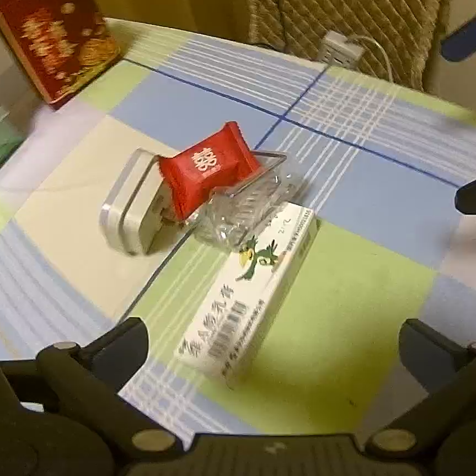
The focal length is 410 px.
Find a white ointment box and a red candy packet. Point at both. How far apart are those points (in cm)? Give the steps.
White ointment box: pixel (252, 294), depth ≈ 24.7 cm
Red candy packet: pixel (207, 174), depth ≈ 26.0 cm
Offset in the image plane ≈ 8.0 cm
Depth offset = 26.0 - 24.7 = 1.3 cm
Distance = √(offset in the image plane² + depth offset²) = √(8.0² + 1.3²) = 8.1 cm
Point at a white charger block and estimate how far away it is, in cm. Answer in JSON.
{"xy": [130, 208], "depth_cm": 25.8}
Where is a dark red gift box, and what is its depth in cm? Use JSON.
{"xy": [55, 27], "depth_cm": 35.1}
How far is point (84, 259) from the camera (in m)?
0.308
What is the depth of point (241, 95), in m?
0.385
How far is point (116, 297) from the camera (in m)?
0.287
